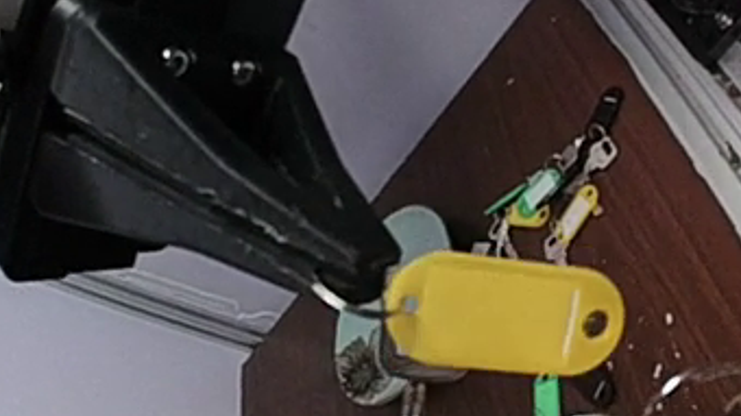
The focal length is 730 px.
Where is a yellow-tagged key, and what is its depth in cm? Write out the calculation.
Position in the image: (463, 310)
Endpoints: (385, 302), (621, 328)
Apparent size = √((621 - 385)² + (328 - 302)²) = 237 px
Real size ≈ 4.5 cm
Depth = focal length × real size / apparent size = 730 × 4.5 / 237 = 13.9 cm
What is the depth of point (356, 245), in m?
0.134
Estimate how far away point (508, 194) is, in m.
0.610
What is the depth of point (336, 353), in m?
0.728
